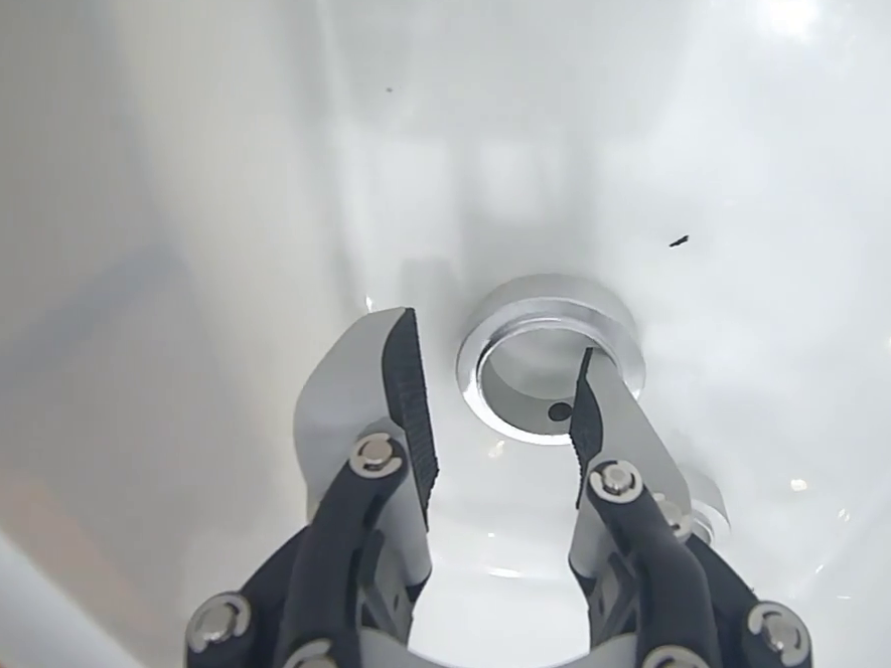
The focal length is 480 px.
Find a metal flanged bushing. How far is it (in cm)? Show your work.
Pixel: (524, 346)
Edge pixels: (471, 406), (623, 304)
Apparent size = √((623 - 471)² + (406 - 304)²) = 183 px
Physical size ≈ 5.0 cm
Depth = focal length × physical size / apparent size = 480 × 5.0 / 183 = 13.1 cm
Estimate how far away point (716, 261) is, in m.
0.117
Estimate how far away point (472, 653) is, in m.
0.258
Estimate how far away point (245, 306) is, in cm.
14.2
